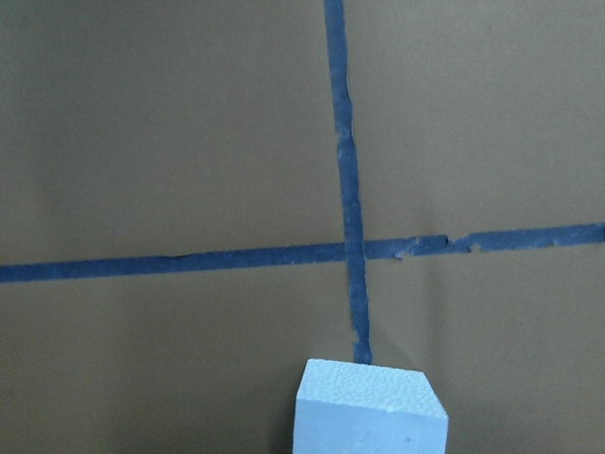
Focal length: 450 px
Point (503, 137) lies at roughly 23 cm from the camera.
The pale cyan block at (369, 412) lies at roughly 18 cm from the camera.
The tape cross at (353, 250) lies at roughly 24 cm from the camera.
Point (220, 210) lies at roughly 24 cm from the camera.
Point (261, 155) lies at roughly 24 cm from the camera.
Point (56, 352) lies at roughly 25 cm from the camera.
